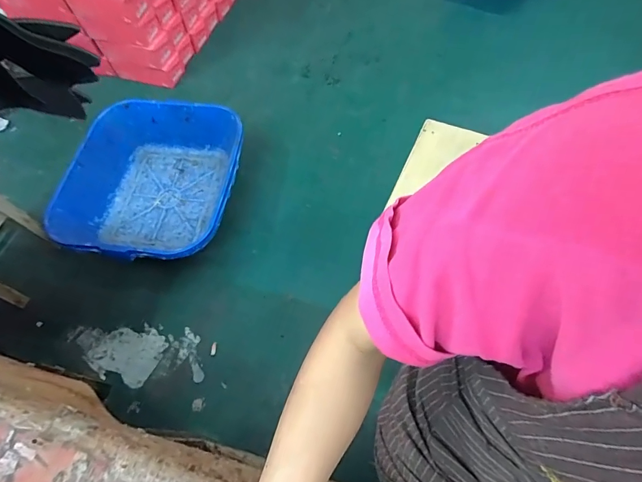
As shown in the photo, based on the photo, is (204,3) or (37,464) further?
(204,3)

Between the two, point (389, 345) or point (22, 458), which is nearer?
point (389, 345)

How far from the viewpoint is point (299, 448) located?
0.30 m

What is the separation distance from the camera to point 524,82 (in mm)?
1751

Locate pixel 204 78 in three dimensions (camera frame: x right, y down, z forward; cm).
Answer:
(-58.7, -81.8, 195.6)

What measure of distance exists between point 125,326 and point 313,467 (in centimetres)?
110.0

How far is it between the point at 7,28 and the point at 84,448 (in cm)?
57.4

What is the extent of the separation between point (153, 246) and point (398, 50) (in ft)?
4.48

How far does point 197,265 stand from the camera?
1.33 metres

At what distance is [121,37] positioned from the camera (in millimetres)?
1597

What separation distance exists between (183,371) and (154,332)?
0.16 meters

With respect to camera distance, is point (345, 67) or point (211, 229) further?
point (345, 67)

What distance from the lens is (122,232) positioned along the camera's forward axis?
1332mm

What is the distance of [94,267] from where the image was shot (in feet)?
4.43

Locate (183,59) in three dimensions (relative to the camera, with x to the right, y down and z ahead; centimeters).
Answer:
(-63.3, -83.3, 178.0)

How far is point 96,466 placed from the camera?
0.39m

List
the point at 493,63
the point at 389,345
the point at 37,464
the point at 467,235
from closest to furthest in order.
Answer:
1. the point at 467,235
2. the point at 389,345
3. the point at 37,464
4. the point at 493,63

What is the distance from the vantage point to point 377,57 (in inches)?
69.21

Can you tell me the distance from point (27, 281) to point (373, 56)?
1613mm

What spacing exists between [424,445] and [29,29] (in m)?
0.78

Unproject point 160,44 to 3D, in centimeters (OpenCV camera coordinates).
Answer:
(-68.6, -83.5, 165.1)

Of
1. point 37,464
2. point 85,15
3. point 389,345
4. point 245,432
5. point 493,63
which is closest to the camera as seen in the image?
point 389,345

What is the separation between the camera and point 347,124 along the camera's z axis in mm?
1658
